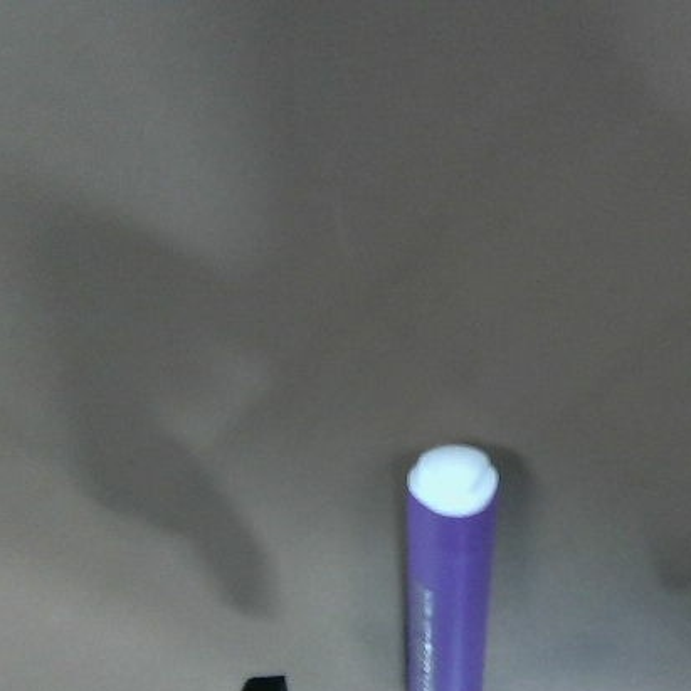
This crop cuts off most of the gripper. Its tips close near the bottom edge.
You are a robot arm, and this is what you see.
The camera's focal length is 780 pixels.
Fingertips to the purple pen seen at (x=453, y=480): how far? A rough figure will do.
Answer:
roughly 6 centimeters
